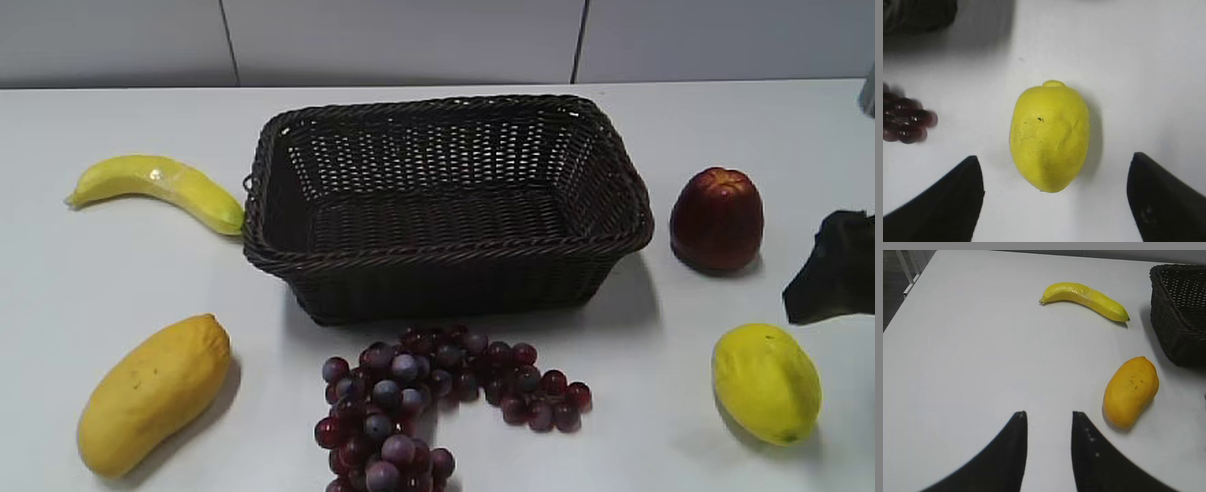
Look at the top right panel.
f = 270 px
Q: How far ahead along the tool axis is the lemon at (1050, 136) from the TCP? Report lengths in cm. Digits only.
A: 5.1
